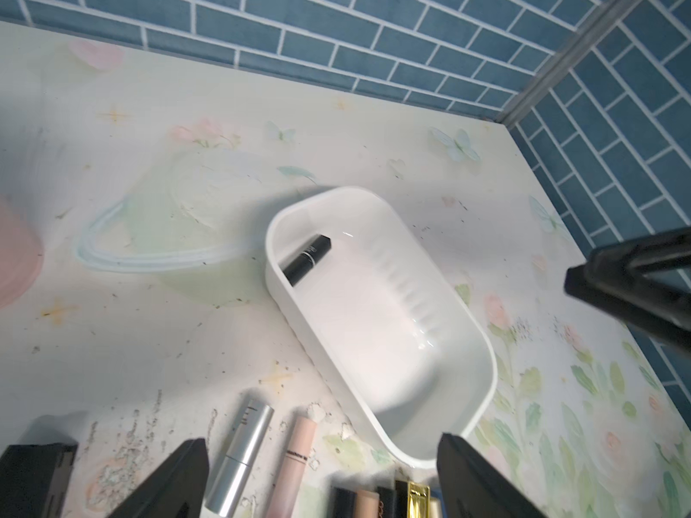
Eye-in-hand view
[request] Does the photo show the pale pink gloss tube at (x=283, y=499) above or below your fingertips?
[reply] Below.
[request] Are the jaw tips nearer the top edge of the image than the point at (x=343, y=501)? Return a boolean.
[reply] True.
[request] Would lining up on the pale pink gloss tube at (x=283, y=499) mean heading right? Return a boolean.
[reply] False
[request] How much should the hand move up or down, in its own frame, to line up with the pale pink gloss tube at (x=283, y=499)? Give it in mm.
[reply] Down by 168 millimeters.
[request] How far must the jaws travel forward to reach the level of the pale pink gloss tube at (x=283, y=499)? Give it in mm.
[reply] Approx. 72 millimeters.
